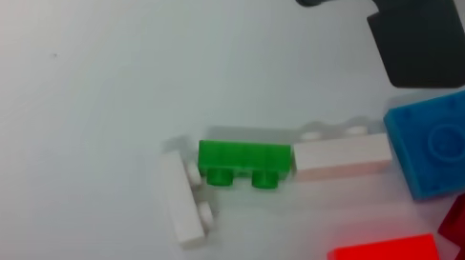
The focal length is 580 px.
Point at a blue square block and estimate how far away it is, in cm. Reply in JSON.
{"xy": [438, 135], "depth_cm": 20.0}
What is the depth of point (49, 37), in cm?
23.3
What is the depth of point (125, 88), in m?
0.224
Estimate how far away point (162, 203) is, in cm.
21.0
